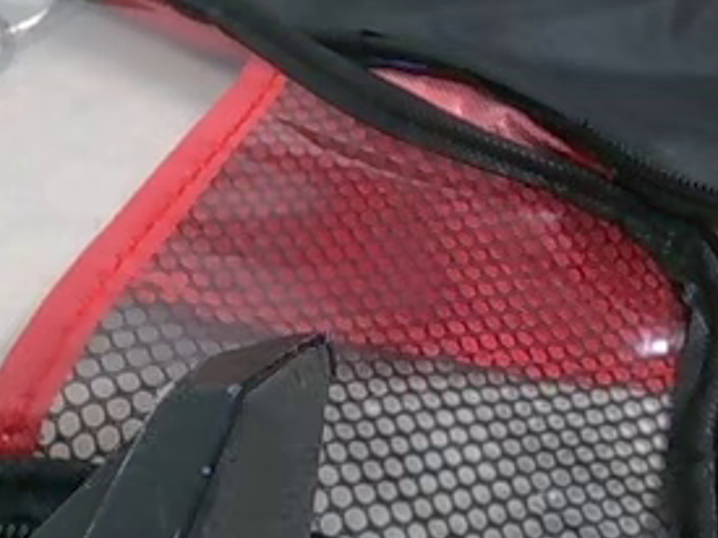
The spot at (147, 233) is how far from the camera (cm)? 20.6 cm
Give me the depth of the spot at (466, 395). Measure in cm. 18.6 cm
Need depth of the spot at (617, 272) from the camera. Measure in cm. 21.4 cm
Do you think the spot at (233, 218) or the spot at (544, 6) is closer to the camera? the spot at (233, 218)
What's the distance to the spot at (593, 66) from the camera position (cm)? 26.2 cm
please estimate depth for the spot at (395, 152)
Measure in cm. 23.0 cm
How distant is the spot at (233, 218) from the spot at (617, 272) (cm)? 8.0 cm
